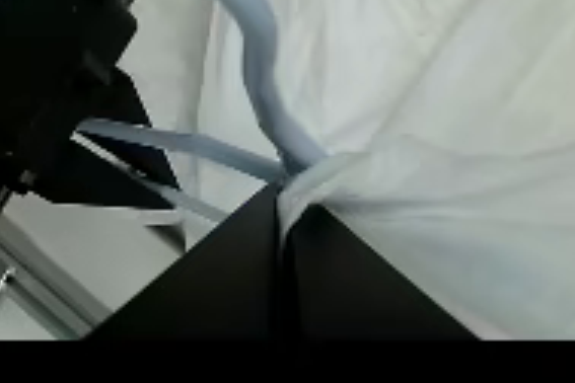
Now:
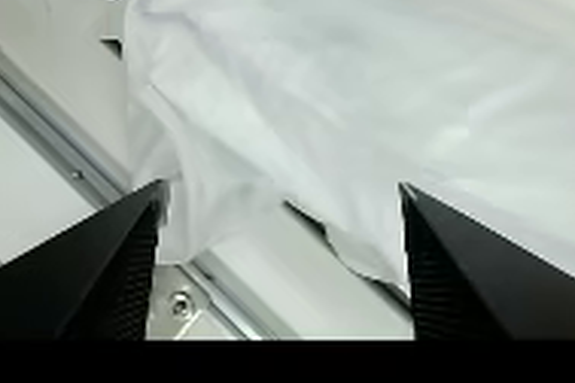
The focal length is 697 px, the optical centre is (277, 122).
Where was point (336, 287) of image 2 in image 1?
out of view
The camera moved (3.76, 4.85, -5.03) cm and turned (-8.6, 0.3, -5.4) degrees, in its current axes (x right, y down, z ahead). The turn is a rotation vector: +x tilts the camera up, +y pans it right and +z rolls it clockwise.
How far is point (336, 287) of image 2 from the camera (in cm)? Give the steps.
Match in image 1: out of view, so can't triangulate
Depth ~ 48.2 cm
